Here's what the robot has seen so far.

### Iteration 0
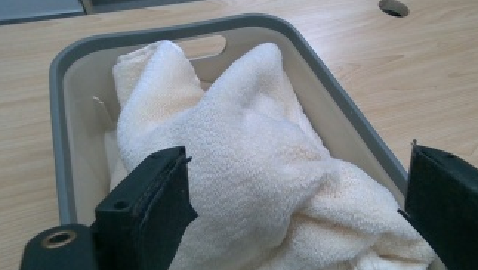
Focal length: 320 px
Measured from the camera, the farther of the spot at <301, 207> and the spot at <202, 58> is the spot at <202, 58>.

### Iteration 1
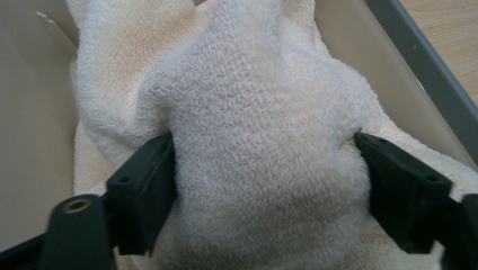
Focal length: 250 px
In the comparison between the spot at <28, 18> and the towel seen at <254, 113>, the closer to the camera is the towel seen at <254, 113>.

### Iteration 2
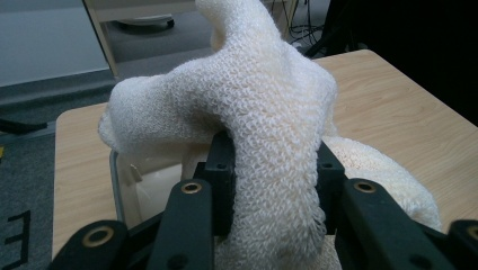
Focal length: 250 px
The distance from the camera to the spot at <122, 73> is 1.44 metres.

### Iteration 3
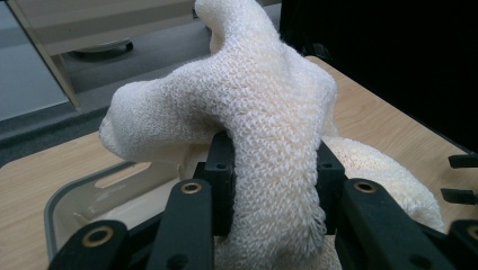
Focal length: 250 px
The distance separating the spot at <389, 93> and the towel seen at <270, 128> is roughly 1.41 metres.
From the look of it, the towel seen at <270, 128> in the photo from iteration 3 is 0.08 metres from the camera.

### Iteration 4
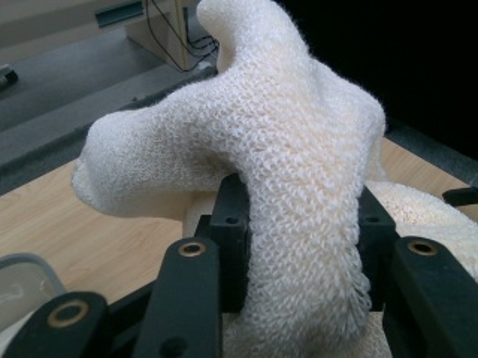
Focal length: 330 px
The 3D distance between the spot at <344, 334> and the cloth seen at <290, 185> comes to 0.04 metres.
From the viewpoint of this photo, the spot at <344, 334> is 0.08 metres away.
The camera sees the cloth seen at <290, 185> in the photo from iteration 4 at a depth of 0.08 metres.
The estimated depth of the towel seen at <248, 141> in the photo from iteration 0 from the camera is 0.17 metres.
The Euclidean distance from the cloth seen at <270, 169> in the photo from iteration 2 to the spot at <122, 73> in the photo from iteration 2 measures 1.58 metres.
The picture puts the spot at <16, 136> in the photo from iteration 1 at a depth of 0.11 metres.
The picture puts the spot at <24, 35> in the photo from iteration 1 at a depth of 0.14 metres.
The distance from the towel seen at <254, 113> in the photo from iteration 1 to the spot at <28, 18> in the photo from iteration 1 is 0.16 metres.
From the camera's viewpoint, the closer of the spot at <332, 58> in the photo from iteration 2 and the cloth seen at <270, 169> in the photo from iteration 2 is the cloth seen at <270, 169> in the photo from iteration 2.
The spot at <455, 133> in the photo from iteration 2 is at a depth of 0.51 metres.
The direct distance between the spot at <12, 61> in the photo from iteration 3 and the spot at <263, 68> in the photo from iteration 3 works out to 1.46 metres.
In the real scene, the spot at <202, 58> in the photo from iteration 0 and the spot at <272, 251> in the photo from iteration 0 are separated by 0.19 metres, point to point.
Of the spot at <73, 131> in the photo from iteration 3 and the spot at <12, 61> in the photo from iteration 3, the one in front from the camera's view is the spot at <12, 61> in the photo from iteration 3.
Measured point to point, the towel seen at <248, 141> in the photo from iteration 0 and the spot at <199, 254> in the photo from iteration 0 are 0.06 metres apart.
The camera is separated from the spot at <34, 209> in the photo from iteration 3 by 0.39 metres.
